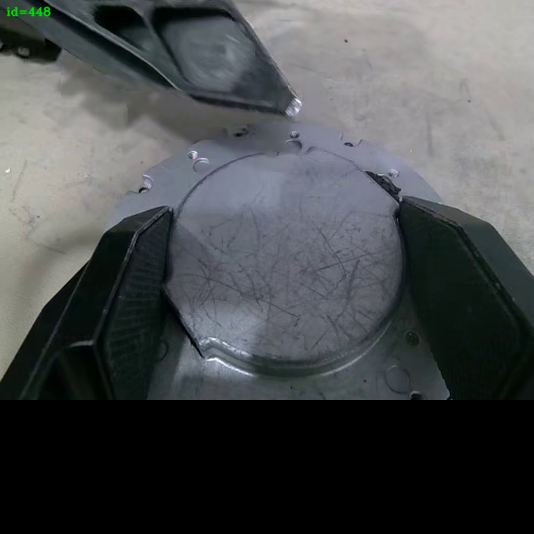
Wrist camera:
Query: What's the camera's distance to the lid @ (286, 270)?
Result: 9.3 cm
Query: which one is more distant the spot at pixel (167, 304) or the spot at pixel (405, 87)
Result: the spot at pixel (405, 87)
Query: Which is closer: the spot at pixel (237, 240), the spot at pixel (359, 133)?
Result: the spot at pixel (237, 240)
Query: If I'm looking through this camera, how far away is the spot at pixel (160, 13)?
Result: 7.9 cm
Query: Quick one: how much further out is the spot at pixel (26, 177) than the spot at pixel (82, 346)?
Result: 7.9 cm
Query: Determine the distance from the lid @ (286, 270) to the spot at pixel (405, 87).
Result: 11.4 cm
